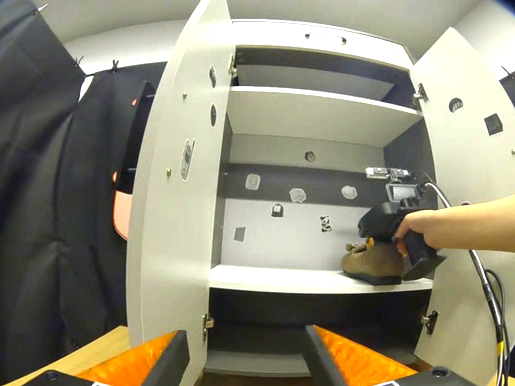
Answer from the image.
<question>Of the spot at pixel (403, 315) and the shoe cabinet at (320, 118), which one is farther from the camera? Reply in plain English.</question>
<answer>It would be the shoe cabinet at (320, 118).</answer>
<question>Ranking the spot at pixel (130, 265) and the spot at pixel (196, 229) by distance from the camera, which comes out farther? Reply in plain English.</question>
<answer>The spot at pixel (196, 229), I'd say.</answer>
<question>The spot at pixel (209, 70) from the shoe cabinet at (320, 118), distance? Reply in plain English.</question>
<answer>Close to 16.2 inches.</answer>
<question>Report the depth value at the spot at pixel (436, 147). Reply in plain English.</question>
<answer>18.8 inches, roughly.</answer>
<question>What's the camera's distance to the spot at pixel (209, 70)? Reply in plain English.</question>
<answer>14.6 inches.</answer>
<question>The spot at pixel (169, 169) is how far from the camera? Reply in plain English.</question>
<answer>Estimated at 9.9 inches.</answer>
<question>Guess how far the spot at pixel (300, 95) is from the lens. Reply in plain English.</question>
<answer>Roughly 23.0 inches from the viewpoint.</answer>
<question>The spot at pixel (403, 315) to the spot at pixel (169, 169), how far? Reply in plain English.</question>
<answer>Roughly 27.2 inches in a straight line.</answer>
